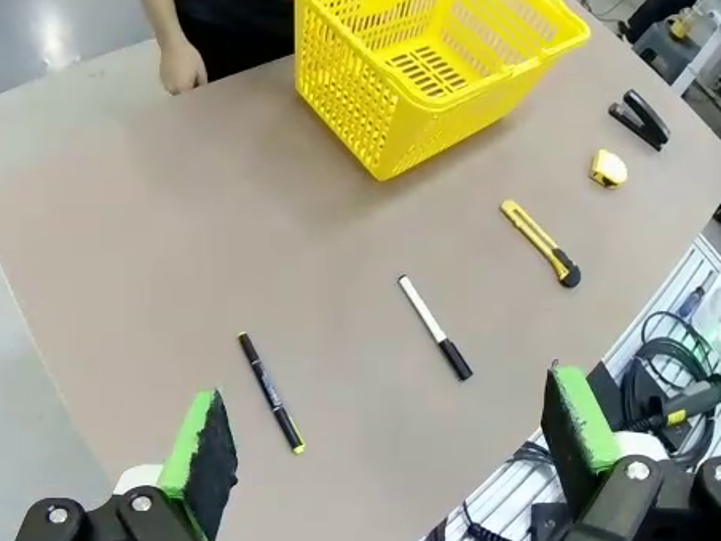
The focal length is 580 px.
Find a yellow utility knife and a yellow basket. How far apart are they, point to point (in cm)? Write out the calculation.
Yellow utility knife: at (568, 275), depth ≈ 70.8 cm
Yellow basket: at (426, 35), depth ≈ 89.2 cm
Gap in the image plane ≈ 39.7 cm
Depth gap = 89.2 - 70.8 = 18.4 cm
Total distance = √(gap in the image plane² + depth gap²) = √(39.7² + 18.4²) = 43.8 cm
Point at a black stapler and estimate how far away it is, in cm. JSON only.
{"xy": [635, 115], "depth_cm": 94.5}
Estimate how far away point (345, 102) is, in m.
0.670
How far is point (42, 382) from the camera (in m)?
1.246
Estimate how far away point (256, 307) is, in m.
0.596
